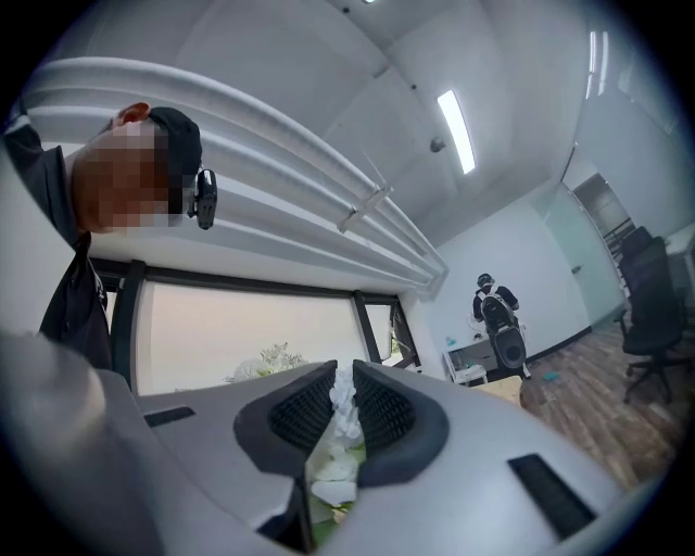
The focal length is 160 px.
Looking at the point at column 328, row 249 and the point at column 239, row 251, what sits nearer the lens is the point at column 239, row 251.
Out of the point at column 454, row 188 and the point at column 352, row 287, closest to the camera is the point at column 352, row 287.
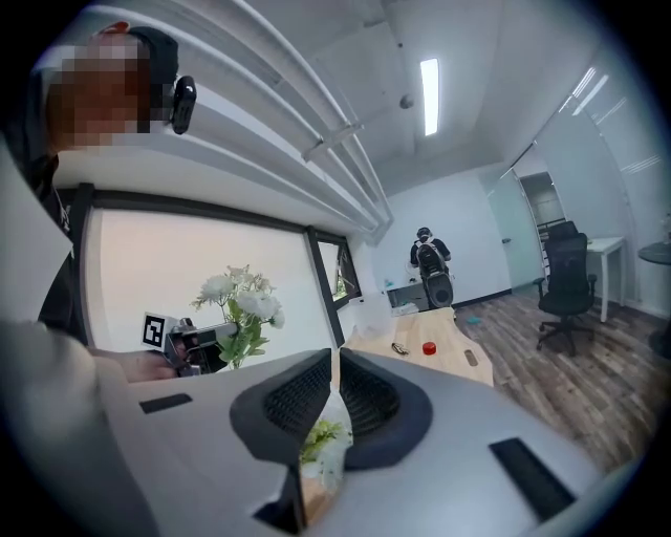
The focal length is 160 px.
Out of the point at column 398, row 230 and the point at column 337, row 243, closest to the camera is the point at column 337, row 243.
